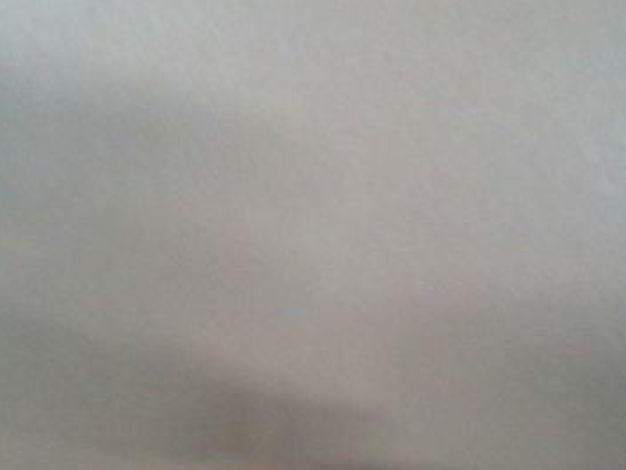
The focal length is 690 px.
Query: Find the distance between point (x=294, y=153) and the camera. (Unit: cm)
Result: 20
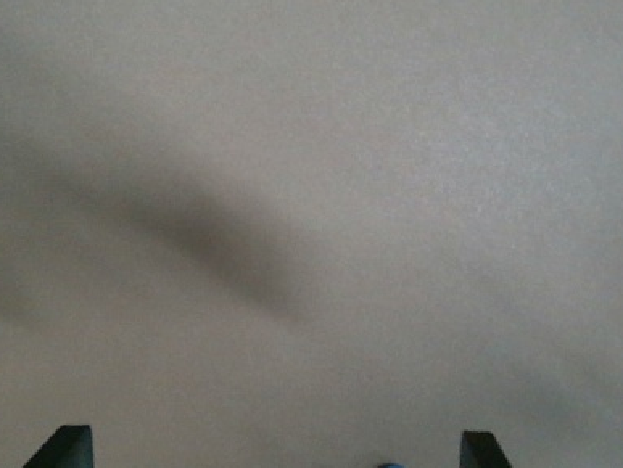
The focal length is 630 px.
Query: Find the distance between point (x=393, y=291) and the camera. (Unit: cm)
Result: 23
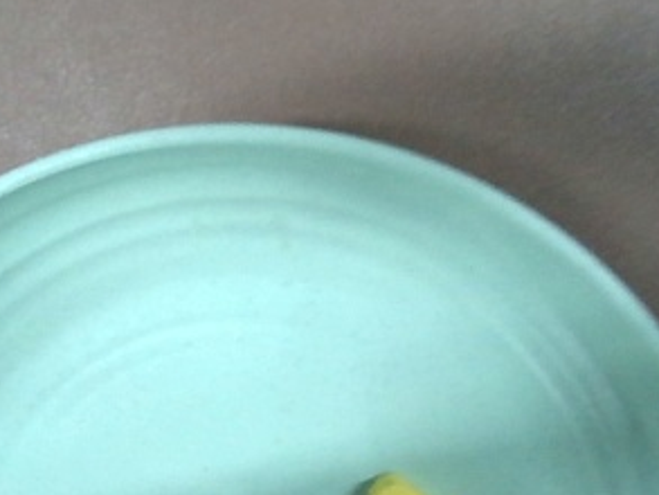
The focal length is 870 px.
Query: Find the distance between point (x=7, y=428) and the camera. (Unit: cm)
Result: 18
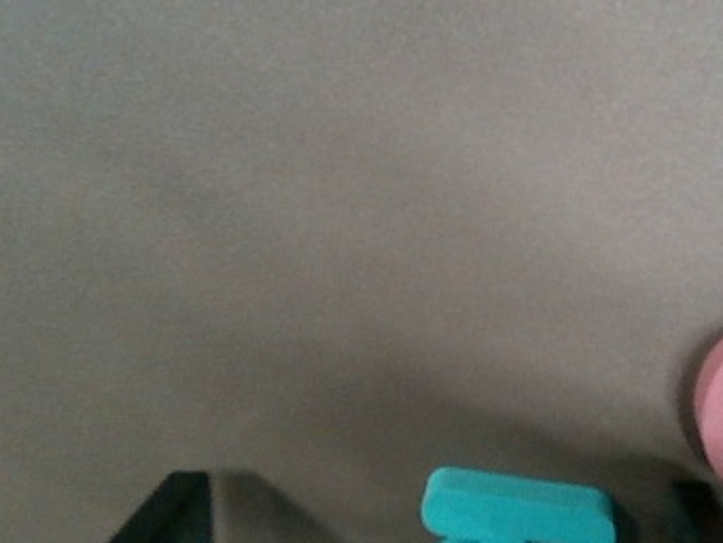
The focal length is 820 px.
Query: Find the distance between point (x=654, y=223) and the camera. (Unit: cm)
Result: 13
